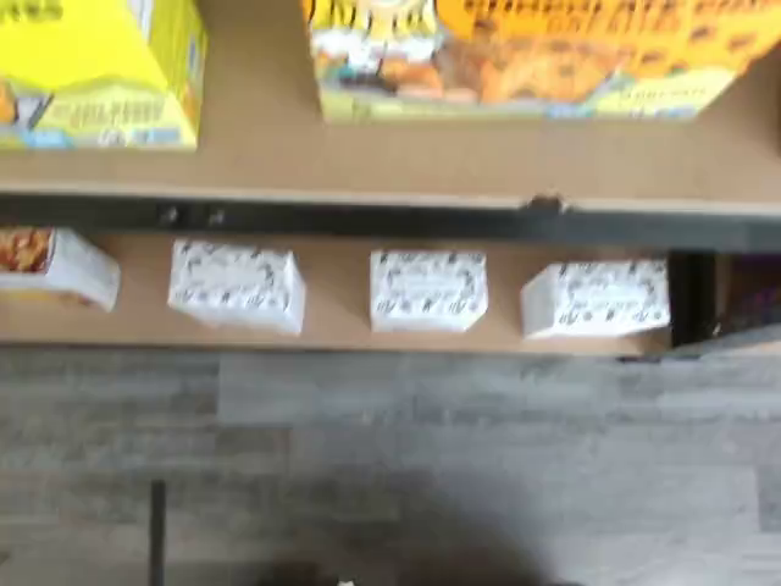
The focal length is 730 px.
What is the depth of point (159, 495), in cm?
97.5
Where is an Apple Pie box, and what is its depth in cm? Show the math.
Pixel: (392, 57)
Edges: (314, 60), (751, 60)
Span in pixels = 751 - 314 = 437 px
Real span ≈ 14.9 cm
Depth = focal length · real span / span in pixels = 730 · 14.9 / 437 = 24.9 cm
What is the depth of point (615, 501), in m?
0.99
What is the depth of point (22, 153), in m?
0.30
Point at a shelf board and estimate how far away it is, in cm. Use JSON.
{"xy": [334, 265], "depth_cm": 95.5}
